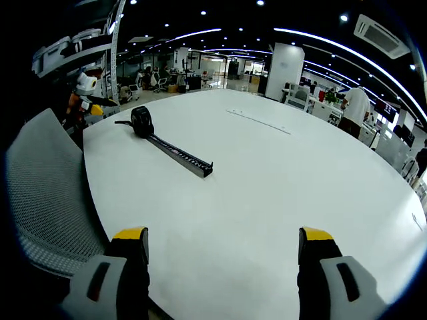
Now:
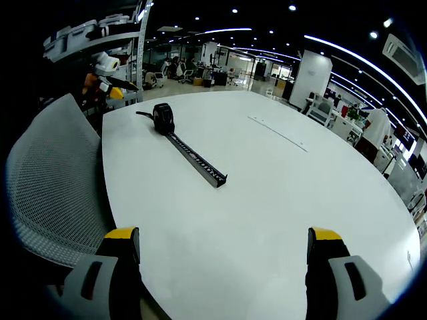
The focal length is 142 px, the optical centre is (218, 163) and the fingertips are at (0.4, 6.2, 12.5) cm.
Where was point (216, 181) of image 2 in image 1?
[202, 171]
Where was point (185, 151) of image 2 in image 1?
[166, 148]
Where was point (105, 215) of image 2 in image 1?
[94, 223]
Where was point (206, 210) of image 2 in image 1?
[196, 201]
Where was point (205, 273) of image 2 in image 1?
[207, 267]
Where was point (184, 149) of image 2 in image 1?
[166, 146]
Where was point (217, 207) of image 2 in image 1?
[207, 196]
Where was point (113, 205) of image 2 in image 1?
[100, 210]
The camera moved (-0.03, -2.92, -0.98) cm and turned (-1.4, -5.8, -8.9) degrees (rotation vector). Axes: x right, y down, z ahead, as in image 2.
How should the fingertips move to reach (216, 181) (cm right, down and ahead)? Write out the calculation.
Same point in image 1: (202, 171)
Lens distortion: small
Without the rotation = (202, 171) rotated by (1.4, 5.8, 8.9) degrees = (216, 166)
Parallax in y = 166 − 181 = -15 px
Pixels from centre = 166 − 163 = 3 px
Depth = (focal length × move down − pixels from centre × move ahead) / parallax = (142 × (-2.92) − 3 × (-0.98)) / (-15) = (-414.64 − (-2.94)) / (-15) = -411.7 / (-15) = 27.4 cm
Right of the camera = (x − centre x) × depth / focal length = (216 − 218) × 27.4 / 142 = -0.4 cm
Down from the camera = (y − centre y) × depth / focal length = (181 − 163) × 27.4 / 142 = 3.5 cm
From the fingertips = (right, down, depth) − fingertips = (-0.4, 3.5, 27.4) − (0.4, 6.2, 12.5) = (-0.8, -2.7, 14.9) cm
Would closing now pinch that exact spot? no
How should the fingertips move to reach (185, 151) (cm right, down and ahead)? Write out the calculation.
Same point in image 1: (166, 148)
Lens distortion: small
Without the rotation = (166, 148) rotated by (1.4, 5.8, 8.9) degrees = (185, 138)
Parallax in y = 138 − 151 = -13 px
Pixels from centre = 138 − 163 = -25 px
Depth = (focal length × move down − pixels from centre × move ahead) / parallax = (142 × (-2.92) − (-25) × (-0.98)) / (-13) = (-414.64 − 24.5) / (-13) = -439.14 / (-13) = 33.8 cm
Right of the camera ≈ -8.2 cm
Down from the camera ≈ -3.1 cm
From the fingertips = (right, down, depth) − fingertips = (-8.2, -3.1, 33.8) − (0.4, 6.2, 12.5) = (-8.6, -9.3, 21.3) cm
Would closing now pinch that exact spot? no
